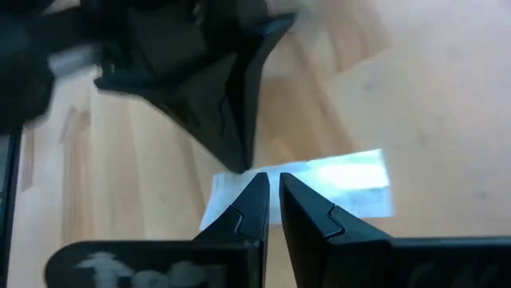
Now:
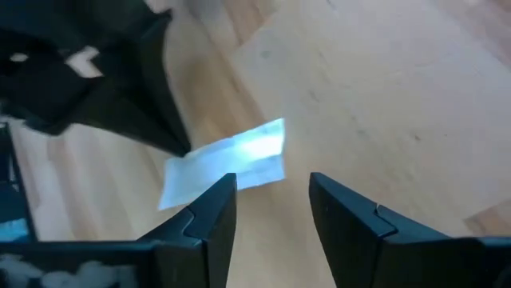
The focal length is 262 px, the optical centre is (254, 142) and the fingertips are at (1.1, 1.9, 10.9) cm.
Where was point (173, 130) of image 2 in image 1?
[246, 141]
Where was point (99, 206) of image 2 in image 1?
[109, 206]
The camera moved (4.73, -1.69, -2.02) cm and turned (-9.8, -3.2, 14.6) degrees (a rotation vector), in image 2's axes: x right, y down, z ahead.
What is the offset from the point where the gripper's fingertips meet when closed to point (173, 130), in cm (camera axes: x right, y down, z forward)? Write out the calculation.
Same point in image 1: (246, 141)
Lens distortion: small
Corrected for the turn = (246, 141) rotated by (9.8, 3.2, -14.6) degrees = (255, 96)
Shift in x = 255 - 173 = 82 px
Pixels from centre = 255 - 254 = 1 px
Depth = (focal length · move right - pixels from centre · move ahead) / shift = (262 · 4.73 - 1 · (-2.02)) / 82 = (1239.26 - (-2.02)) / 82 = 1241.28 / 82 = 15.1 cm
Right of the camera = (x - centre x) · depth / focal length = (173 - 254) · 15.1 / 262 = -4.7 cm
Down from the camera = (y - centre y) · depth / focal length = (130 - 142) · 15.1 / 262 = -0.7 cm
From the fingertips = (right, down, depth) - fingertips = (-4.7, -0.7, 15.1) - (1.1, 1.9, 10.9) = (-5.8, -2.6, 4.2) cm
Between the fingers? no
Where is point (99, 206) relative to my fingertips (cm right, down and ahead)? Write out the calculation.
Same point in image 1: (109, 206)
Lens distortion: small
Corrected for the turn = (109, 206) rotated by (9.8, 3.2, -14.6) degrees = (146, 190)
Shift in x = 146 - 99 = 47 px
Pixels from centre = 146 - 254 = -108 px
Depth = (focal length · move right - pixels from centre · move ahead) / shift = (262 · 4.73 - (-108) · (-2.02)) / 47 = (1239.26 - 218.16) / 47 = 1021.1 / 47 = 21.7 cm
Right of the camera ≈ -13.0 cm
Down from the camera ≈ 5.4 cm
From the fingertips = (right, down, depth) - fingertips = (-13.0, 5.4, 21.7) - (1.1, 1.9, 10.9) = (-14.1, 3.5, 10.8) cm
Between the fingers? no
